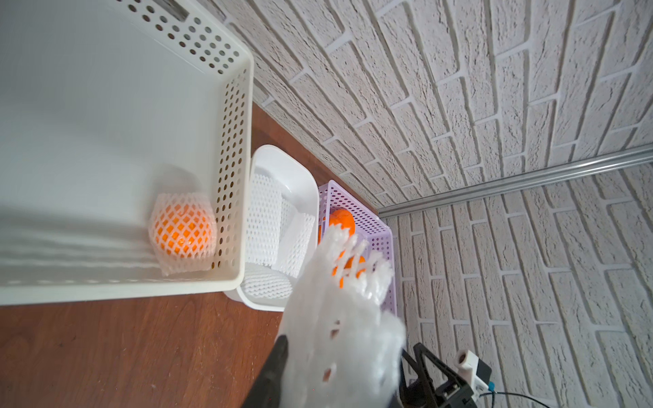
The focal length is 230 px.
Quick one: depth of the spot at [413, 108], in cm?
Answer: About 49 centimetres
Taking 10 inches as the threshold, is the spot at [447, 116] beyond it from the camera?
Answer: Yes
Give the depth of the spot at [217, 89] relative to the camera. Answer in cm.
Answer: About 40 centimetres
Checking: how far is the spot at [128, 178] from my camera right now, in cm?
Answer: About 27 centimetres
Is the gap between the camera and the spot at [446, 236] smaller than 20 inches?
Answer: No
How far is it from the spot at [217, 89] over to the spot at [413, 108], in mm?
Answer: About 388 millimetres
